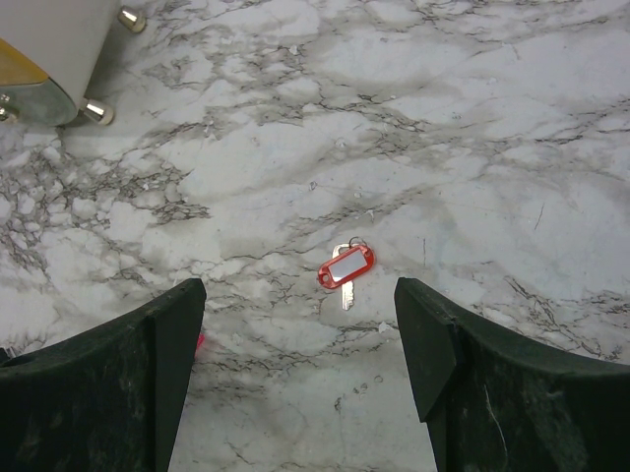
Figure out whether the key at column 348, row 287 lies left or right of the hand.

Right

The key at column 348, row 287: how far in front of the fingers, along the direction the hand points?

About 83 millimeters

